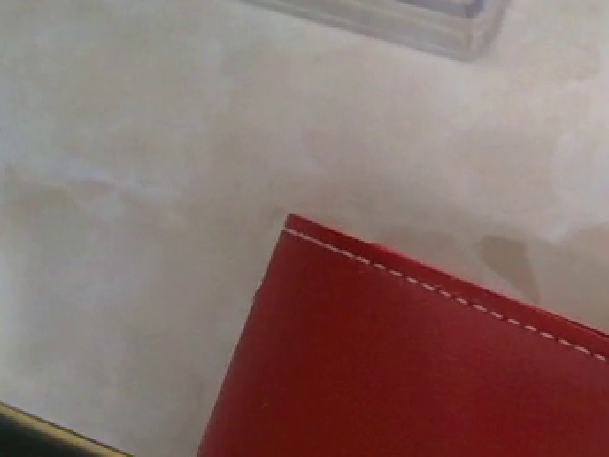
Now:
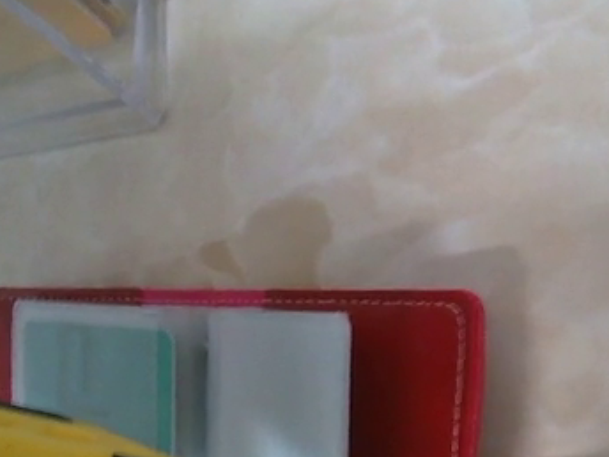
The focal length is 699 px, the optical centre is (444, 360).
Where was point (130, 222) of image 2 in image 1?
[376, 159]
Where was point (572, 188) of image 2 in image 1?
out of view
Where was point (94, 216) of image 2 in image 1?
[315, 128]
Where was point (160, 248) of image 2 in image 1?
[415, 212]
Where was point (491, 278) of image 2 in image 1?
out of view
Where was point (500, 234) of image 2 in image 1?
out of view
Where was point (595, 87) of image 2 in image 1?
out of view
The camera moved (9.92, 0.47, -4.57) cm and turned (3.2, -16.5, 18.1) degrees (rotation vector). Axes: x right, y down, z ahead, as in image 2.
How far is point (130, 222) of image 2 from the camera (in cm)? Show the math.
In image 1: (376, 159)
Lens distortion: small
With the camera's turn undone = (376, 159) rotated by (-3.2, 16.5, -18.1) degrees = (522, 199)
Shift in x = 522 - 130 = 392 px
Pixels from centre = 522 - 444 = 78 px
Depth = (focal length * move right - pixels from centre * move ahead) / shift = (699 * 9.92 - 78 * (-4.57)) / 392 = (6934.08 - (-356.46)) / 392 = 7290.54 / 392 = 18.6 cm
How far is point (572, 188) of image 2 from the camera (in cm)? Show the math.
In image 1: out of view, so can't triangulate
Estimated depth: about 13.2 cm
